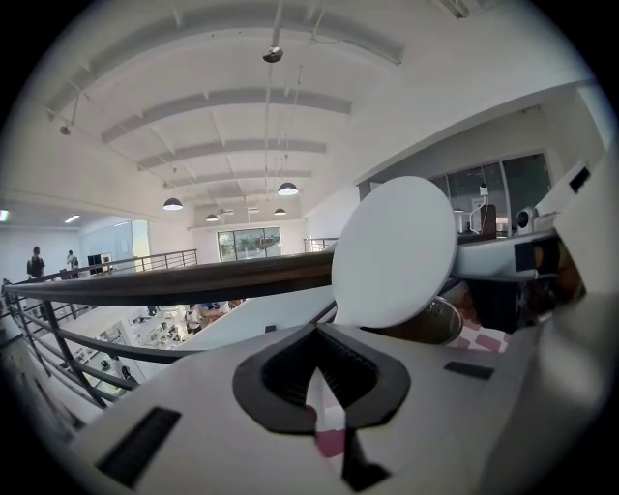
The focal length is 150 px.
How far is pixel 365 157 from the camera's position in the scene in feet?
7.677

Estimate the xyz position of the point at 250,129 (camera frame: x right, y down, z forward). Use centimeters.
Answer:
(-143.7, -287.7, 273.2)

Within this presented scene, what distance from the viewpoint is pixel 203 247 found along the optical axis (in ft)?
17.854

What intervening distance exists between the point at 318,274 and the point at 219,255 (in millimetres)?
6586

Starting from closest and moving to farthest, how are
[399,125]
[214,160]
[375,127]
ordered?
[399,125]
[375,127]
[214,160]

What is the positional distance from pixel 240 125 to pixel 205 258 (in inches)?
207.74

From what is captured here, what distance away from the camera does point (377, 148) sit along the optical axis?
1978mm

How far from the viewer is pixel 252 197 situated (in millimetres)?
5741

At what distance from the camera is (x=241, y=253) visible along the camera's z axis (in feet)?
18.980

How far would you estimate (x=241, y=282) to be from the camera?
26.7 cm

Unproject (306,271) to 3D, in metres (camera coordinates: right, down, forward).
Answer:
(-0.011, 0.045, 0.305)

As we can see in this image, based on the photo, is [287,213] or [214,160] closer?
[214,160]

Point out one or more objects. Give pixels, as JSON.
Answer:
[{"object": "round white lid", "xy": [394, 251]}]

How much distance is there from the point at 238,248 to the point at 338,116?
18.650 feet

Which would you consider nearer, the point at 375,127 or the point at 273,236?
the point at 375,127

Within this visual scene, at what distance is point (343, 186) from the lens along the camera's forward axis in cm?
327.5

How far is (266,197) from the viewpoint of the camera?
5840 millimetres

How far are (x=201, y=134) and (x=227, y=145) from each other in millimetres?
755
